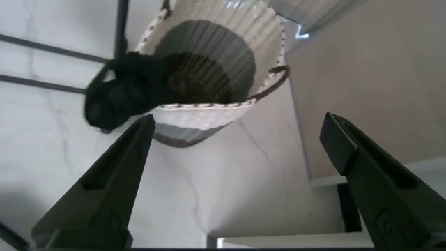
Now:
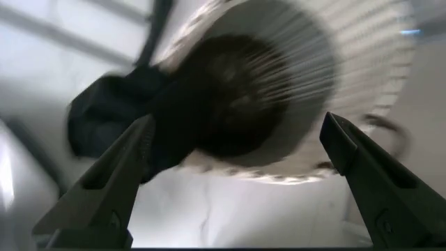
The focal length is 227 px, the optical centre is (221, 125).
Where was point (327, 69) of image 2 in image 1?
[247, 60]
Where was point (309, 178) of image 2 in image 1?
[245, 104]
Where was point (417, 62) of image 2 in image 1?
[312, 51]
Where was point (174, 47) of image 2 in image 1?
[144, 44]
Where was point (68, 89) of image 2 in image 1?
[55, 123]
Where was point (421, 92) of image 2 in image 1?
[322, 68]
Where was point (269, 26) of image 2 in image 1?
[200, 42]
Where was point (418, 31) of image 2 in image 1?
[310, 34]
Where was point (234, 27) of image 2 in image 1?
[176, 47]
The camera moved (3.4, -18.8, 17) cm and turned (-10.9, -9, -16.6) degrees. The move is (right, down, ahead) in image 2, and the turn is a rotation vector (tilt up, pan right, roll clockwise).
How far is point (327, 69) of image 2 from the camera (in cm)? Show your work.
In image 1: (247, 60)
Lens distortion: small
Corrected for the turn = (247, 60) rotated by (10.9, 9, 16.6) degrees = (314, 24)
Parallax in y = 24 − 69 = -45 px
Pixels from centre = 24 − 125 = -101 px
Depth = (focal length × move down − pixels from centre × move ahead) ÷ parallax = (227 × (-18.8) − (-101) × 17) ÷ (-45) = (-4267.6 − (-1717)) ÷ (-45) = -2550.6 ÷ (-45) = 56.7 cm
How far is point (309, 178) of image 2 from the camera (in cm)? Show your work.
In image 1: (245, 104)
Lens distortion: small
Corrected for the turn = (245, 104) rotated by (10.9, 9, 16.6) degrees = (295, 72)
Parallax in y = 72 − 178 = -106 px
Pixels from centre = 72 − 125 = -53 px
Depth = (focal length × move down − pixels from centre × move ahead) ÷ parallax = (227 × (-18.8) − (-53) × 17) ÷ (-106) = (-4267.6 − (-901)) ÷ (-106) = -3366.6 ÷ (-106) = 31.8 cm
